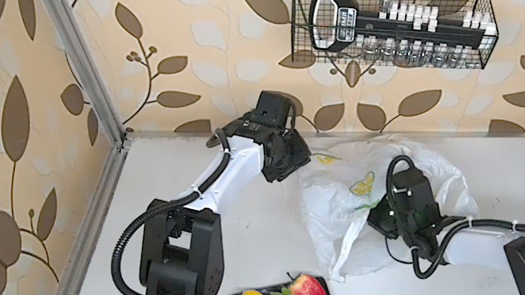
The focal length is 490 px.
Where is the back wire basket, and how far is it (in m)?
(354, 20), 0.853 m
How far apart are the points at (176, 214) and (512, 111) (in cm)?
90.2
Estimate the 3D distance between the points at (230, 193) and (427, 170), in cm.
42.3
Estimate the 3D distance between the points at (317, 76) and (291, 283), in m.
0.487
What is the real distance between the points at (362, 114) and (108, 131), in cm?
64.0
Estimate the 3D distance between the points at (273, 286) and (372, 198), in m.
0.267
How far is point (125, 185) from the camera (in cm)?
115.5
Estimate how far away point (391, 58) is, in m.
0.907
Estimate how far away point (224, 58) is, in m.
1.099
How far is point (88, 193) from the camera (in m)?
1.181
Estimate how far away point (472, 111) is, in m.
1.208
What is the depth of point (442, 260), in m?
0.761
